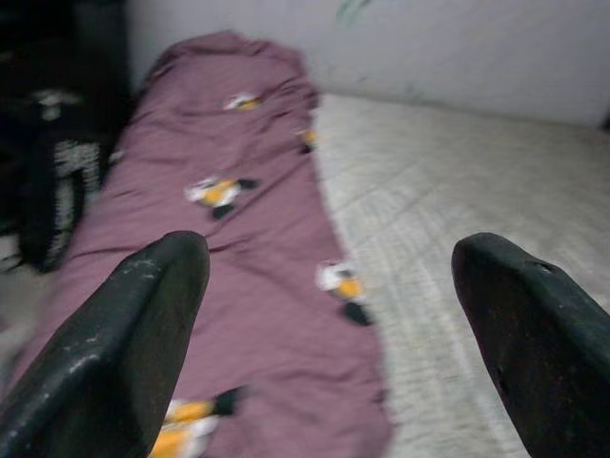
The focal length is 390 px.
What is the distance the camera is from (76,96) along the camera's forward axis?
3.190 feet

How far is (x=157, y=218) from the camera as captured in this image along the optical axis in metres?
0.662

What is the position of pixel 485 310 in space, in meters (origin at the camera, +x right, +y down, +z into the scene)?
(0.040, 0.018, 0.086)

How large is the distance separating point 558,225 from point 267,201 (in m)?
0.671

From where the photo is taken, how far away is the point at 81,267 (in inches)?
21.96

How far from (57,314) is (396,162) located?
808mm

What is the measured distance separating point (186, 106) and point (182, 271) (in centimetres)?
98.8

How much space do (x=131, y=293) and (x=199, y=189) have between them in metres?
0.700

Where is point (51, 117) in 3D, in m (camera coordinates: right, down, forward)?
(-0.655, -0.284, 0.983)

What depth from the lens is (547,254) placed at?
78.7cm

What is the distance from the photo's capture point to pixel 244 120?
97.7 centimetres

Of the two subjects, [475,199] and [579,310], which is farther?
[475,199]

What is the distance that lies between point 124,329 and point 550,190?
3.905 ft

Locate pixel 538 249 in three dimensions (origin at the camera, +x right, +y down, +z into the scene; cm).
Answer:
(47.2, 4.2, 79.4)

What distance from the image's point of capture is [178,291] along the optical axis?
0.268 ft

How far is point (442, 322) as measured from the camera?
59.8cm

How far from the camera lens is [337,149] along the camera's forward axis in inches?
40.03

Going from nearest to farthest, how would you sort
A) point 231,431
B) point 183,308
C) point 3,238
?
1. point 183,308
2. point 231,431
3. point 3,238

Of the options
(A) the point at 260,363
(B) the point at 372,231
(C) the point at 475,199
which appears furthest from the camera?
(C) the point at 475,199

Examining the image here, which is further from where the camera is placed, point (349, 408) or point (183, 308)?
point (349, 408)

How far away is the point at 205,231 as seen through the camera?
2.147ft

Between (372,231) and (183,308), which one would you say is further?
(372,231)
